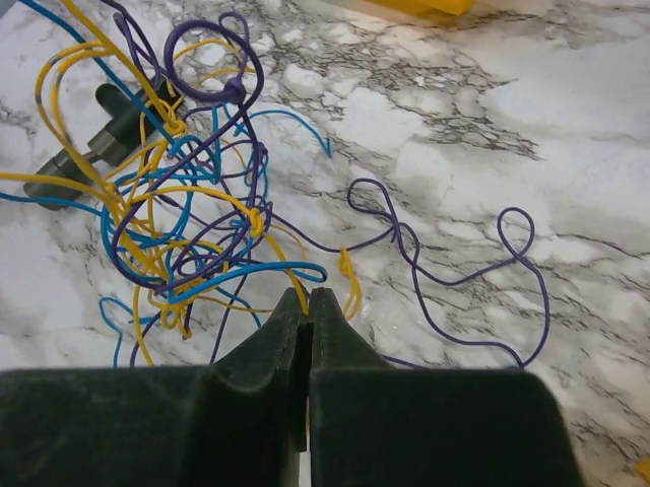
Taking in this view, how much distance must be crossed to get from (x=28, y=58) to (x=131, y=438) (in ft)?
1.62

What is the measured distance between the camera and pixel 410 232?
22.5 centimetres

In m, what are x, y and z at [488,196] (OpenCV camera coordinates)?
(0.089, -0.028, 0.221)

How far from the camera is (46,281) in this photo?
0.28 metres

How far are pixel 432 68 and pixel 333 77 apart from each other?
0.07m

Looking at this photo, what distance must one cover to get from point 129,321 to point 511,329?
0.731ft

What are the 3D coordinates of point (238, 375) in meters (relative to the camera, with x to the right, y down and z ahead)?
(-0.016, 0.023, 0.071)

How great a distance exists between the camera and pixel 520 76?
243mm

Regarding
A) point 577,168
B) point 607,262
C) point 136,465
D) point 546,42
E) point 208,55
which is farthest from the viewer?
point 208,55

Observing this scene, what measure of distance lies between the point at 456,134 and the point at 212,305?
0.590 ft

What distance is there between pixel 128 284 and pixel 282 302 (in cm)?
17.8

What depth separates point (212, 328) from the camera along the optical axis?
23.5cm

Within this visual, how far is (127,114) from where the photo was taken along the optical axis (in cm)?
28.8

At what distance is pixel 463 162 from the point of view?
23.2cm

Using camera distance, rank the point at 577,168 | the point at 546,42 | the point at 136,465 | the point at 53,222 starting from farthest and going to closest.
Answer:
the point at 53,222 > the point at 546,42 > the point at 577,168 > the point at 136,465

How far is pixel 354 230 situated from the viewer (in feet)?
0.77

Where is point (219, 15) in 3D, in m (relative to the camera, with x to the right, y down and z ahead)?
(-0.092, -0.196, 0.337)

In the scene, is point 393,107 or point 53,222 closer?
point 393,107

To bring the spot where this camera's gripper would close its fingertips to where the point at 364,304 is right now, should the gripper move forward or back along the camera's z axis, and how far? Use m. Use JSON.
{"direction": "forward", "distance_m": 0.068}

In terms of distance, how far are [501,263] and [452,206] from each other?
41 mm

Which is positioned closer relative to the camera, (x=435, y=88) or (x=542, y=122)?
(x=542, y=122)

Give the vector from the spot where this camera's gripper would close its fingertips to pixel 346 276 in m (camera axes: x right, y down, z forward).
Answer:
(0.017, -0.002, 0.076)

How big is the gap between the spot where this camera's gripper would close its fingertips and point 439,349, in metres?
0.09

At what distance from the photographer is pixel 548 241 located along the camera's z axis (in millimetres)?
205

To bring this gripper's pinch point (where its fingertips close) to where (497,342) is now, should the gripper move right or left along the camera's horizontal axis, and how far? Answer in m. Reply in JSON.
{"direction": "right", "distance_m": 0.089}

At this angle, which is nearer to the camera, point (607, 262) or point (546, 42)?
point (607, 262)

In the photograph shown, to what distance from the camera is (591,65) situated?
23.4 centimetres
